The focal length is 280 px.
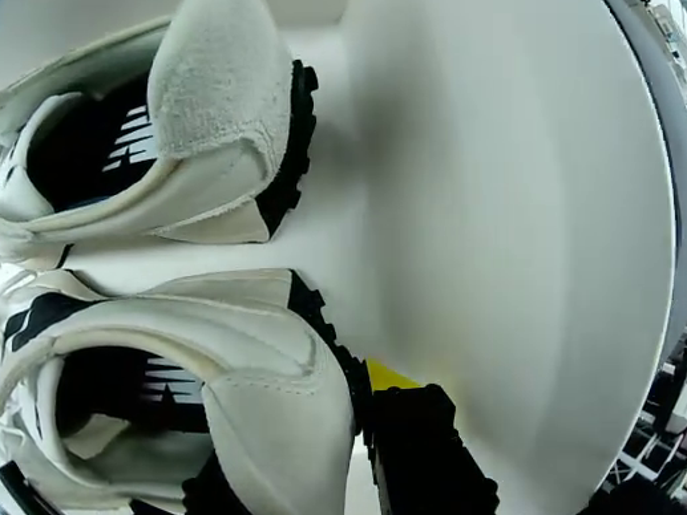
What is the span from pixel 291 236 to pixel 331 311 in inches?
1.83

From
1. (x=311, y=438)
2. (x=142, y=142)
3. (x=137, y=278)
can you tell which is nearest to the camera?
(x=311, y=438)

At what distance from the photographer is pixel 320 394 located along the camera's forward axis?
70 mm

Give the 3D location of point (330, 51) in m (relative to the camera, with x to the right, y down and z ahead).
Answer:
(-0.008, -0.130, 0.142)

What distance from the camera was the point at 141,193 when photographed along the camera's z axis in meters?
0.061

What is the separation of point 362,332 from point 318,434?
3.80 inches

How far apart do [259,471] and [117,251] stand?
0.154m

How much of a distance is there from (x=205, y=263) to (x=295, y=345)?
9.1 cm

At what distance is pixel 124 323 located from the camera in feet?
0.218

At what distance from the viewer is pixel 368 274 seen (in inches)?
6.14

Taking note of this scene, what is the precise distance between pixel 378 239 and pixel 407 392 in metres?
0.084

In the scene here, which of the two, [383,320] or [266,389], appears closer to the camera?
[266,389]

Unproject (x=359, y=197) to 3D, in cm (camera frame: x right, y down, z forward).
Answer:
(0.9, -3.3, 15.2)

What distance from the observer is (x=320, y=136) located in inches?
5.76

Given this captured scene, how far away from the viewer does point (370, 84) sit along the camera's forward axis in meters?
0.122

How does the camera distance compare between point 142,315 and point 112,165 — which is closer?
point 142,315

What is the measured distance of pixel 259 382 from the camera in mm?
62

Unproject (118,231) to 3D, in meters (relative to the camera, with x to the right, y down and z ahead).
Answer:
(-0.074, -0.008, 0.071)

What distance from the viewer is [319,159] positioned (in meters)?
0.147

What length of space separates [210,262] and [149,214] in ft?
0.252

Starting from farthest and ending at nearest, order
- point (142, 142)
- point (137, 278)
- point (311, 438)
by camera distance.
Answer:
point (137, 278) > point (142, 142) > point (311, 438)

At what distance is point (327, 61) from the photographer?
143 millimetres

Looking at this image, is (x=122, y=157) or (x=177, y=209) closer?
(x=177, y=209)
